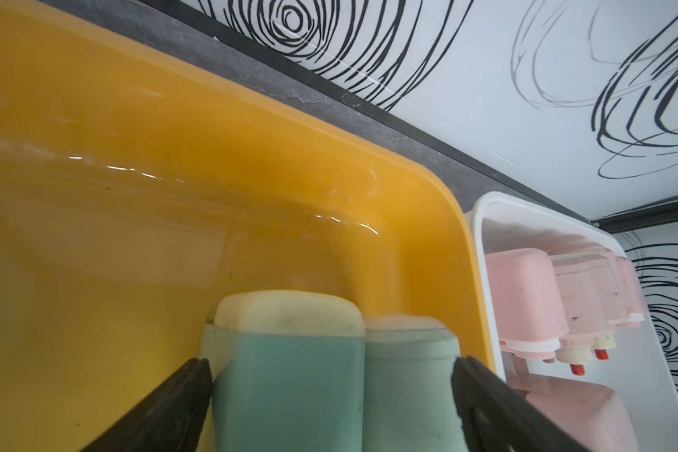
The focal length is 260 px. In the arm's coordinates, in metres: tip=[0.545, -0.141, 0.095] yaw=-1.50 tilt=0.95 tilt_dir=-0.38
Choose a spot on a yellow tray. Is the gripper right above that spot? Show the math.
Yellow tray: at (154, 192)
Where the gripper would land: (330, 367)
Error right in the image: about -0.072 m
Error up in the image: about 0.080 m
Image right, in the arm's axes = (cos(yaw), sin(yaw)) = (cos(-1.50), sin(-1.50)) = (0.071, -0.997)
Image up, in the arm's axes = (-sin(yaw), cos(yaw)) = (0.997, 0.071)
Move = error right * image right + error up * image up = -0.072 * (0.071, -0.997) + 0.080 * (0.997, 0.071) = (0.075, 0.077) m
New position = tip + move = (0.545, -0.141) + (0.075, 0.077) = (0.620, -0.064) m
Length of the move = sqrt(0.075^2 + 0.077^2) = 0.107 m
Lined up (within 0.02 m)? 0.107 >= 0.02, so no
